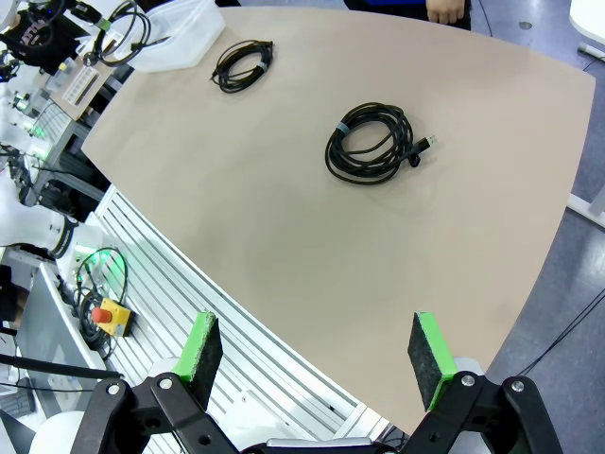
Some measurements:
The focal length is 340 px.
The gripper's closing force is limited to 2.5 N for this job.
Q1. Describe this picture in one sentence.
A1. A gripper with green-tipped fingers is held over a tan table with coiled black cables on it, beside a slatted metal platform and other equipment.

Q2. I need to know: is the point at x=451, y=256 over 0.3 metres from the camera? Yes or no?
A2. Yes

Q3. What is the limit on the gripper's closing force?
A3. The closing force is limited to 2.5 N.

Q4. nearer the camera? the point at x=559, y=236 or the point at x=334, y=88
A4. point at x=334, y=88

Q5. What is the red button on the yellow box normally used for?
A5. It is used to stop a machine quickly in an emergency.

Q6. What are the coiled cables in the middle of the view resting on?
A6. A tan tabletop

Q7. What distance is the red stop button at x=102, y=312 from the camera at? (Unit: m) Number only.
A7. 0.706

